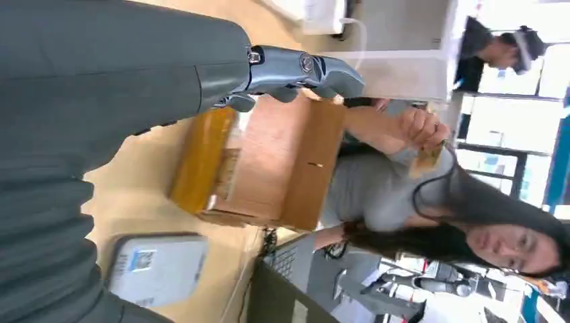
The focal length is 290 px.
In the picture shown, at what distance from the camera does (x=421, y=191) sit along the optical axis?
0.812m

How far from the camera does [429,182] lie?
0.803 meters
